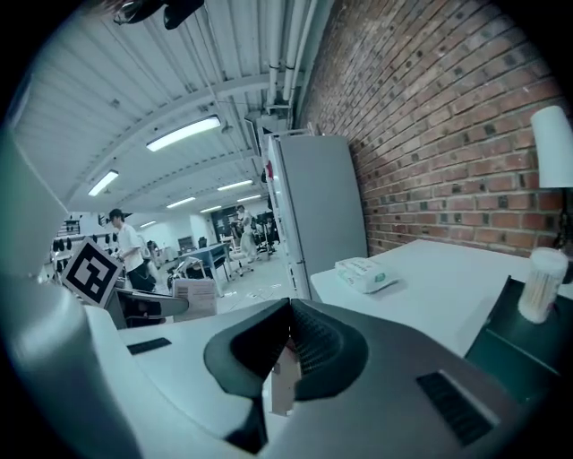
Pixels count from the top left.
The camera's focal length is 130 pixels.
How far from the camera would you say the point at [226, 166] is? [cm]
358.9 centimetres.
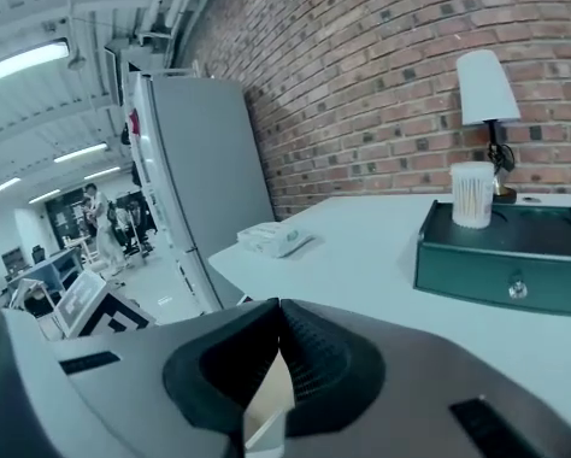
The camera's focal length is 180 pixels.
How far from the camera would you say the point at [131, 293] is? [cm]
189.2 centimetres.
